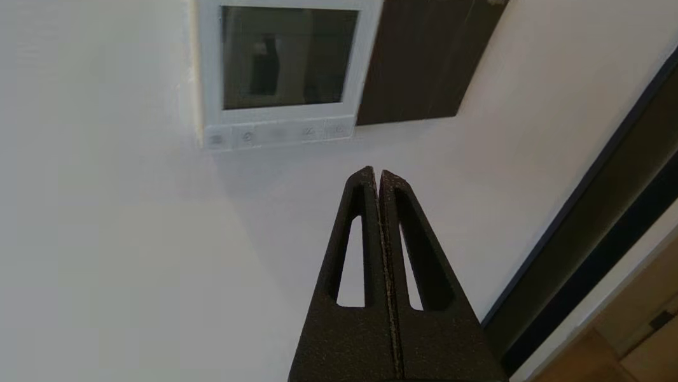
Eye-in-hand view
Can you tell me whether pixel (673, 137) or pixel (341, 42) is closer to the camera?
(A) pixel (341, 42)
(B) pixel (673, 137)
(A) pixel (341, 42)
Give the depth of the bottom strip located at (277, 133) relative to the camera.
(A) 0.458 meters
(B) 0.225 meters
(B) 0.225 meters
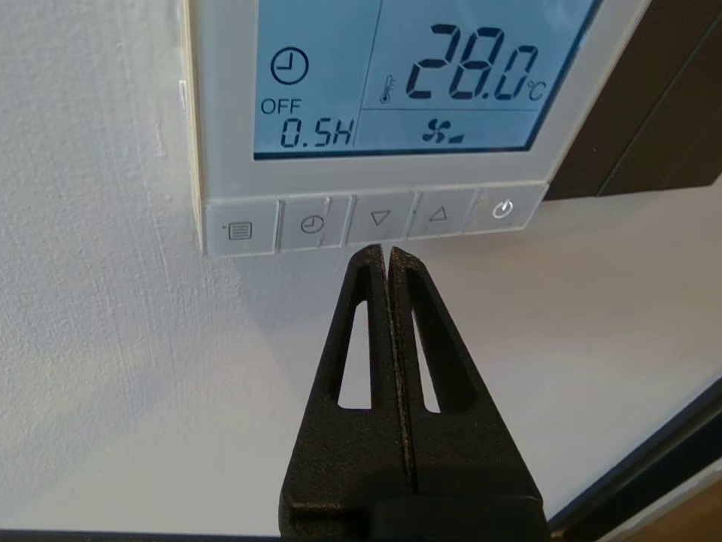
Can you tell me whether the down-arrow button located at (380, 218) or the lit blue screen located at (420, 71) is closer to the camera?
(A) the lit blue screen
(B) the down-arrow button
(A) the lit blue screen
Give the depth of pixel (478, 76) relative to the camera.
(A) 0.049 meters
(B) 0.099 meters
(B) 0.099 meters
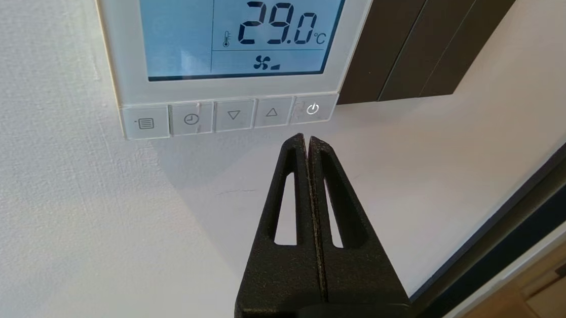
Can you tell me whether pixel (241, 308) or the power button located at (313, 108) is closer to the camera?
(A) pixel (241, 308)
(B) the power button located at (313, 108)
(A) pixel (241, 308)
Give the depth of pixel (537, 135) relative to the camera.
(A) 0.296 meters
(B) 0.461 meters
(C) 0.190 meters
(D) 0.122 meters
(A) 0.296 meters
